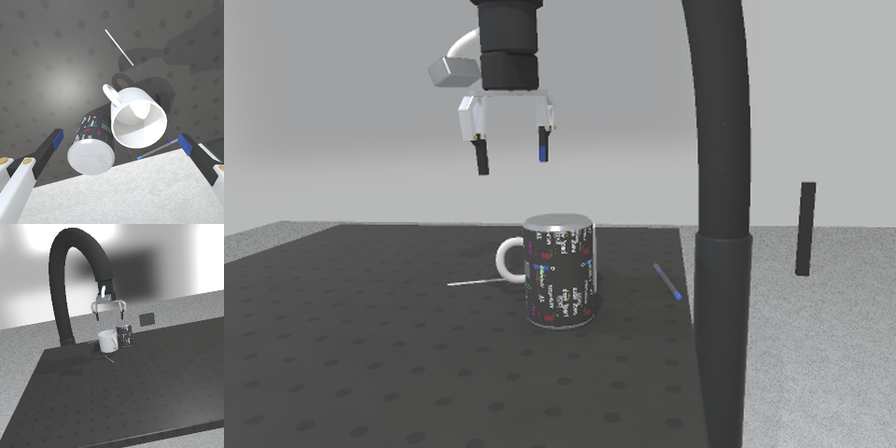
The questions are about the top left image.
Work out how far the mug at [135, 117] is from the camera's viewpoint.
28.4 cm

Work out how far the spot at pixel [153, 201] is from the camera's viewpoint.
188.9 cm

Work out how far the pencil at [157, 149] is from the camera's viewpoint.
31.9 cm

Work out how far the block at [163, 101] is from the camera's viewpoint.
24.4 cm

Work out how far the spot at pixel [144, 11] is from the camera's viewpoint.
20.9 cm

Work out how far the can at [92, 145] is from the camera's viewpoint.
18.2 cm

